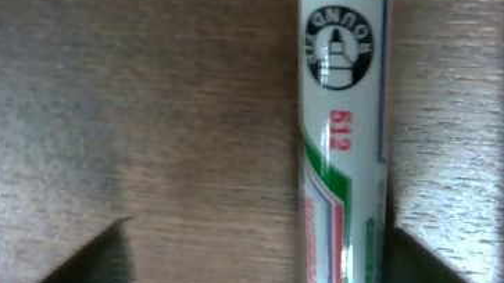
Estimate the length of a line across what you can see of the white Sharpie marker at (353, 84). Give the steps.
Physical span: about 1.4 cm
Endpoints: (300, 83), (385, 85)
Span in pixels = sqrt((385 - 300)^2 + (85 - 83)^2) = 85 px
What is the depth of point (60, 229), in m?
0.114
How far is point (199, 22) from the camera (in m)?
0.089
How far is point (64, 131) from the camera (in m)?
0.103
